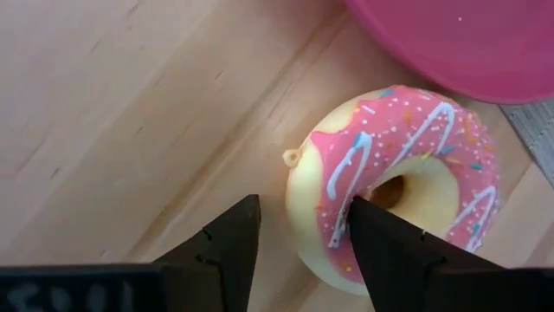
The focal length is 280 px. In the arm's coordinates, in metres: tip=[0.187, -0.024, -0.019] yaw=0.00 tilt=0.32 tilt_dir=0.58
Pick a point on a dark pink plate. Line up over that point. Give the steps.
Dark pink plate: at (476, 43)
Spot straight below the gripper: (305, 207)
Gap right in the image: about 0.072 m
Gap up in the image: about 0.065 m
Image right, in the arm's axes = (cos(yaw), sin(yaw)) = (cos(0.00), sin(0.00)) = (1.000, 0.000)
Image up, in the arm's axes = (-sin(yaw), cos(yaw)) = (0.000, 1.000)
Move = gap right * image right + gap up * image up = 0.072 * (1.000, 0.000) + 0.065 * (0.000, 1.000) = (0.072, 0.065) m
Goal = tip + move = (0.187, -0.024) + (0.072, 0.065) = (0.259, 0.041) m
Distance to move = sqrt(0.072^2 + 0.065^2) = 0.097 m
Lined up before moving (within 0.02 m)? 0.097 >= 0.02, so no
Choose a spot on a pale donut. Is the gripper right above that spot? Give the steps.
Pale donut: at (399, 133)
Spot straight below the gripper: (305, 207)
Gap right in the image: about 0.028 m
Gap up in the image: about 0.030 m
Image right, in the arm's axes = (cos(yaw), sin(yaw)) = (cos(0.00), sin(0.00)) = (1.000, 0.000)
Image up, in the arm's axes = (-sin(yaw), cos(yaw)) = (0.000, 1.000)
Move = gap right * image right + gap up * image up = 0.028 * (1.000, 0.000) + 0.030 * (0.000, 1.000) = (0.028, 0.030) m
Goal = tip + move = (0.187, -0.024) + (0.028, 0.030) = (0.215, 0.006) m
Distance to move = sqrt(0.028^2 + 0.030^2) = 0.041 m
Lined up (within 0.02 m)? 0.041 >= 0.02, so no
